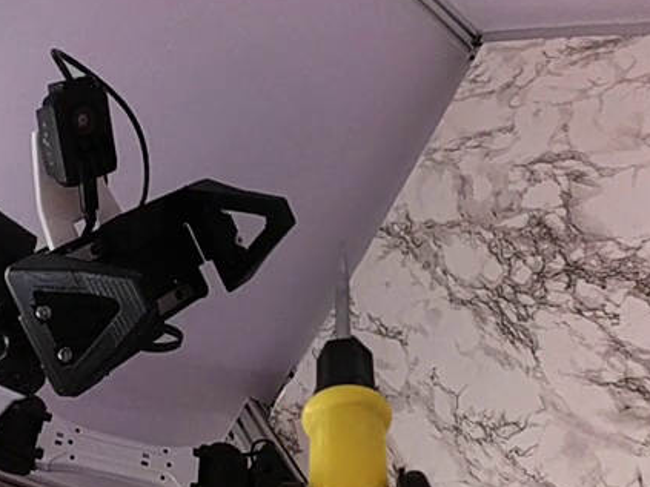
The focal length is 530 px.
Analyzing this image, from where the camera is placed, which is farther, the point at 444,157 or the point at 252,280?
the point at 252,280

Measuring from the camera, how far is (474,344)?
1.823 feet

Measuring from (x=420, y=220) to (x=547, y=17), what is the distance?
14.14 inches

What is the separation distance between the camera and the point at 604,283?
45.8 cm

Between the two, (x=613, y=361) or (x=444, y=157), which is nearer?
(x=613, y=361)

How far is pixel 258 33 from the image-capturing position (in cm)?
73.1

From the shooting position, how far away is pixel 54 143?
0.788ft

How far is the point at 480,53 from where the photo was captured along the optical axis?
2.626 ft

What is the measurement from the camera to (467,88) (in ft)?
2.582

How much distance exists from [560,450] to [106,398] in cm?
64.9

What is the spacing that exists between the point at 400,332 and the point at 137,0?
56.9 cm

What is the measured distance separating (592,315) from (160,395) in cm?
64.0

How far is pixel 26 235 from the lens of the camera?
0.301 m

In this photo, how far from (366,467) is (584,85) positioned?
24.91 inches

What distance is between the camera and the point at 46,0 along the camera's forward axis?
59.3 centimetres

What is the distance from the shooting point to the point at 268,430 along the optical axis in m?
0.783

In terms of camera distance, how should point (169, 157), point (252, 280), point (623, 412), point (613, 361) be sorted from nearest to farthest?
point (623, 412) → point (613, 361) → point (169, 157) → point (252, 280)

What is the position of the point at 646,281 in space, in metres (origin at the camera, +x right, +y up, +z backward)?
(0.292, -0.036, -0.422)

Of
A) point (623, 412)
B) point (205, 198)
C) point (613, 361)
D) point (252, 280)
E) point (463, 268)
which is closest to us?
point (205, 198)

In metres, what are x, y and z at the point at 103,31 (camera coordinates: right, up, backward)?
(-0.301, 0.285, -0.637)

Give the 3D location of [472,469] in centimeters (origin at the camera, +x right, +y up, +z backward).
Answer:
(14.5, -22.4, -48.0)

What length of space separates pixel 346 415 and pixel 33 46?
704 millimetres

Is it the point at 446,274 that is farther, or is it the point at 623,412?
the point at 446,274
